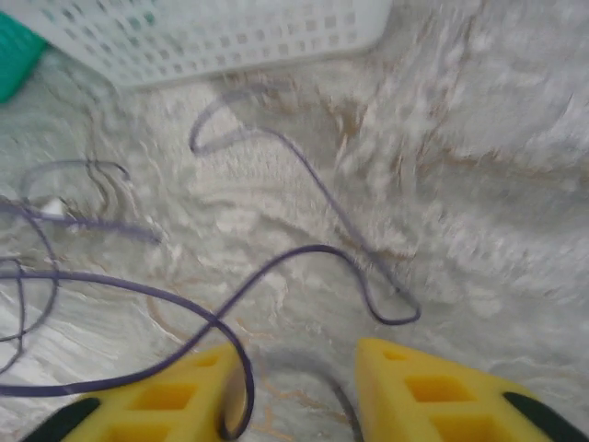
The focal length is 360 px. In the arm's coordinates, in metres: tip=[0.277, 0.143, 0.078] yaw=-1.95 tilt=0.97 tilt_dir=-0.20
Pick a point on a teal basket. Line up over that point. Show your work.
Teal basket: at (21, 45)
Going straight down, the gripper lands at: (339, 380)
Gap right in the image ≈ -0.245 m
Gap up in the image ≈ 0.263 m
Image right, in the arm's axes = (cos(yaw), sin(yaw)) = (cos(-1.95), sin(-1.95)) = (-0.370, -0.929)
Image up, in the arm's axes = (-sin(yaw), cos(yaw)) = (0.929, -0.370)
Move = gap right × image right + gap up × image up = -0.245 × (-0.370, -0.929) + 0.263 × (0.929, -0.370) = (0.335, 0.130) m
Target = tip + move = (0.277, 0.143) + (0.335, 0.130) = (0.612, 0.273) m
Length of the move = √(0.335² + 0.130²) = 0.359 m
Lined up already (within 0.02 m)? 0.359 ≥ 0.02, so no
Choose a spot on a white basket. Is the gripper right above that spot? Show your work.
White basket: at (138, 41)
Going straight down, the gripper lands at: (339, 380)
Gap right in the image ≈ -0.098 m
Gap up in the image ≈ 0.181 m
Image right, in the arm's axes = (cos(yaw), sin(yaw)) = (cos(-1.95), sin(-1.95)) = (-0.370, -0.929)
Image up, in the arm's axes = (-sin(yaw), cos(yaw)) = (0.929, -0.370)
Move = gap right × image right + gap up × image up = -0.098 × (-0.370, -0.929) + 0.181 × (0.929, -0.370) = (0.204, 0.024) m
Target = tip + move = (0.277, 0.143) + (0.204, 0.024) = (0.481, 0.167) m
Length of the move = √(0.204² + 0.024²) = 0.205 m
Lined up (within 0.02 m)? 0.205 ≥ 0.02, so no
